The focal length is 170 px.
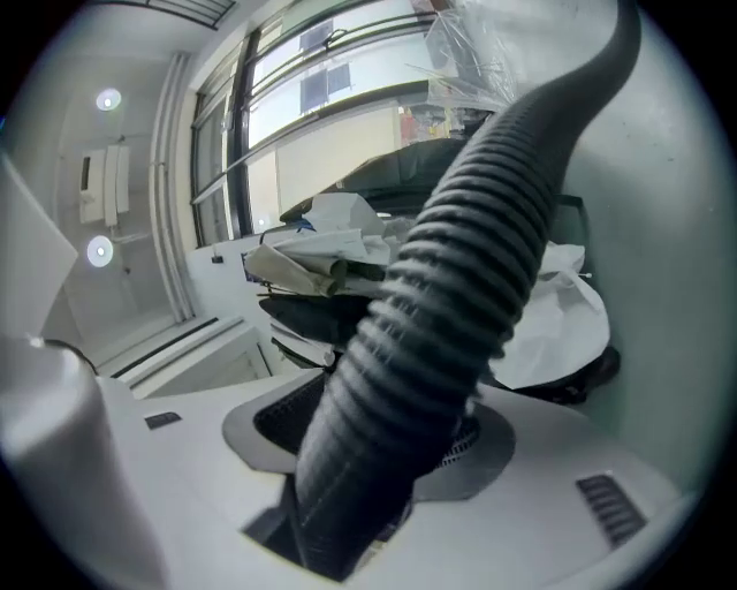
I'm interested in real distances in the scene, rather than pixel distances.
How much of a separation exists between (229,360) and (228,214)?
6.263 ft

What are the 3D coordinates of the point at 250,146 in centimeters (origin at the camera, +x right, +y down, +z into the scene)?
(-129.8, -163.0, 140.0)

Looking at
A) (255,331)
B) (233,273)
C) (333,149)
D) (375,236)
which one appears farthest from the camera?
(255,331)

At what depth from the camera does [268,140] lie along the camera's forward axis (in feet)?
4.124

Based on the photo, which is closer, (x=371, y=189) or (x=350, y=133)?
(x=371, y=189)

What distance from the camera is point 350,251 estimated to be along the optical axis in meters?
0.567

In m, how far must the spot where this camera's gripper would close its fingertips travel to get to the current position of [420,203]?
0.702

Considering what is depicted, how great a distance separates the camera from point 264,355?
82.65 inches

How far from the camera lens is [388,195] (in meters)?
0.657

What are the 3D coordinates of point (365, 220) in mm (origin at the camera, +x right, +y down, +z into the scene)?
(0, -273, 642)

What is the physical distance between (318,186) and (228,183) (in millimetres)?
1404

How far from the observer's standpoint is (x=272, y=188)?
60.91 inches

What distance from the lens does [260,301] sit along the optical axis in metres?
0.901

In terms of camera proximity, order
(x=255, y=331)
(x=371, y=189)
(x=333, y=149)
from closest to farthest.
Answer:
(x=371, y=189)
(x=333, y=149)
(x=255, y=331)

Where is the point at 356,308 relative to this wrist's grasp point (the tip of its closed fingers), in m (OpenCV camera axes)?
(-0.032, 0.018, 0.620)

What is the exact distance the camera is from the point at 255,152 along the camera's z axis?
135.5 cm

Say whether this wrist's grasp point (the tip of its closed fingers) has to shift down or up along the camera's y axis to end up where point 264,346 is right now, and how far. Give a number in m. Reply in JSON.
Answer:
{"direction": "down", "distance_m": 0.653}

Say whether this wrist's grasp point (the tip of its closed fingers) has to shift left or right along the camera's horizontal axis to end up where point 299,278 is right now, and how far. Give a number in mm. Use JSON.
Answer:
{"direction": "left", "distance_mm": 233}

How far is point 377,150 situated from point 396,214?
0.776 m

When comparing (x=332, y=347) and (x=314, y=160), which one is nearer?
(x=332, y=347)

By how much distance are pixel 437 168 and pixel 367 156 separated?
2.725 ft

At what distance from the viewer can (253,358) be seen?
211.7 centimetres

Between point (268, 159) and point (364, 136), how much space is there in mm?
1122

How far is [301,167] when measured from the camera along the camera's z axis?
1330 mm

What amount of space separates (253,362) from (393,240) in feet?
8.536

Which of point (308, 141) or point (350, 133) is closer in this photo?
point (350, 133)

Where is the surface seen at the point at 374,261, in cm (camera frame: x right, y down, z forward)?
(3.1, -10.3, 58.4)
